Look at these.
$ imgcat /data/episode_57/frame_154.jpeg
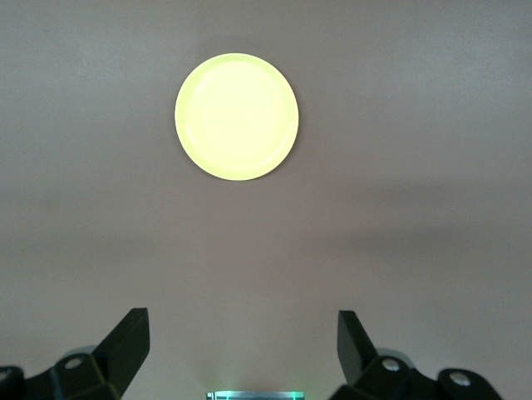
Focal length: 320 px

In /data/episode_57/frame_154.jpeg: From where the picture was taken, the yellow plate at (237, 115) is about 49.5 cm away.
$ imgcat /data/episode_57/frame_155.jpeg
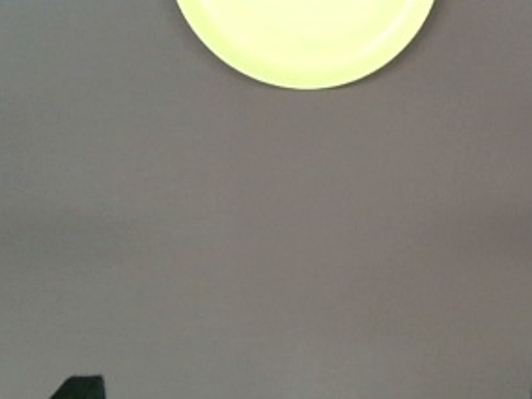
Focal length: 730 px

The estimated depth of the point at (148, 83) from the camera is 53.3 cm.
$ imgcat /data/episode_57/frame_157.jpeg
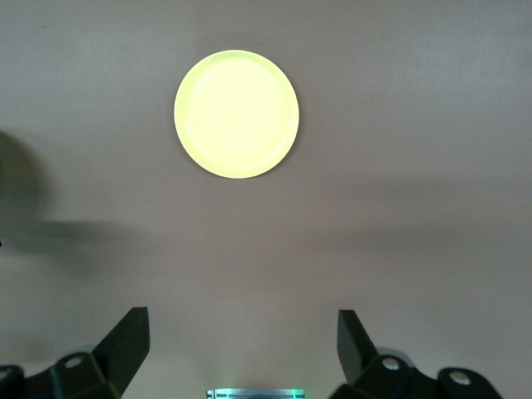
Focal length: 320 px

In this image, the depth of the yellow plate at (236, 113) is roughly 48.9 cm.
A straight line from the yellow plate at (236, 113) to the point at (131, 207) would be 23.1 cm long.
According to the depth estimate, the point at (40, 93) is 48.8 cm from the camera.
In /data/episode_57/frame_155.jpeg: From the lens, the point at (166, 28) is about 51.9 cm away.
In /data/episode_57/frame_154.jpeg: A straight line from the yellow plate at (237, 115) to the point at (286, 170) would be 11.4 cm long.
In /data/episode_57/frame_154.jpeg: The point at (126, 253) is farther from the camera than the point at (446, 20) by 8.8 cm.
